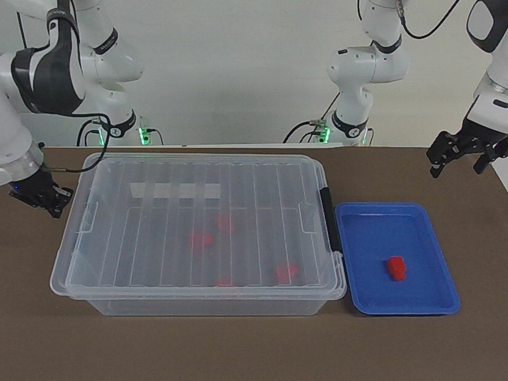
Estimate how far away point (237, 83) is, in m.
1.765
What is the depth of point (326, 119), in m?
1.399
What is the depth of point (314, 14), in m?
1.521
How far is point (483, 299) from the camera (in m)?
0.950
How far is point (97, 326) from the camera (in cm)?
88.7
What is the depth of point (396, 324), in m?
0.901
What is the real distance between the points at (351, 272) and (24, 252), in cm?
86.3
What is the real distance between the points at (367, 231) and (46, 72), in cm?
86.0
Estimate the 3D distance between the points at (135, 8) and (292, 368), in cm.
142.5
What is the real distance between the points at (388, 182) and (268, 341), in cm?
63.4
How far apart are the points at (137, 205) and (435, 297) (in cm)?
77.2
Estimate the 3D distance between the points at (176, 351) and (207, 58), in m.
1.287
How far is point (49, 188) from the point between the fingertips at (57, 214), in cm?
12.3
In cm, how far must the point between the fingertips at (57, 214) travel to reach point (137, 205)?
17.0
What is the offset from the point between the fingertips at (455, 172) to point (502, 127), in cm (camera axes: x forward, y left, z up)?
-19.3, 4.3, 4.2
